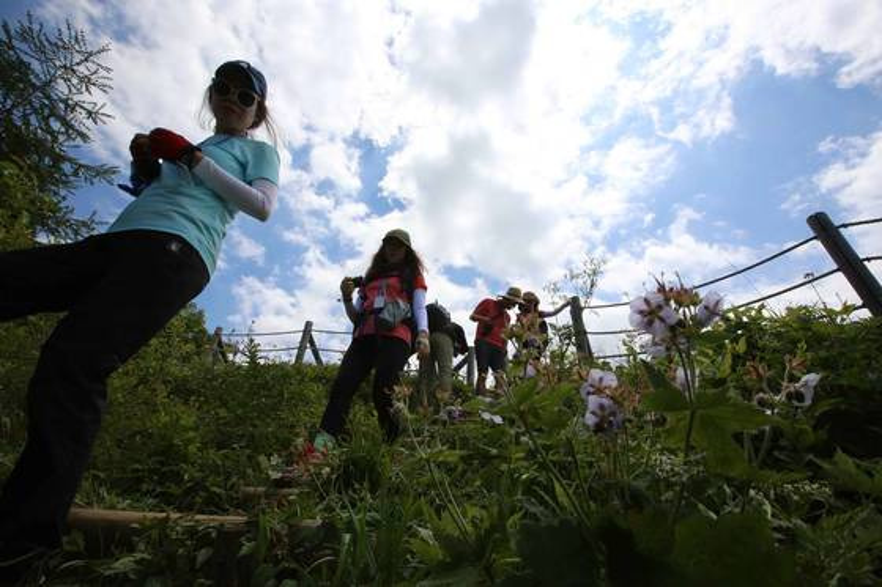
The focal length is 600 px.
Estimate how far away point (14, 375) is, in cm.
279.3
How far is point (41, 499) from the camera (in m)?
1.72
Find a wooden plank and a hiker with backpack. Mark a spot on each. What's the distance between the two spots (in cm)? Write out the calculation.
Wooden plank: at (145, 516), depth ≈ 202.3 cm
Hiker with backpack: at (378, 335), depth ≈ 367.6 cm
Gap across the image ≈ 78.6 cm
Depth gap = 367.6 − 202.3 = 165.3 cm
Distance = √(gap across the image² + depth gap²) = √(78.6² + 165.3²) = 183.0 cm
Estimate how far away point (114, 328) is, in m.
1.89
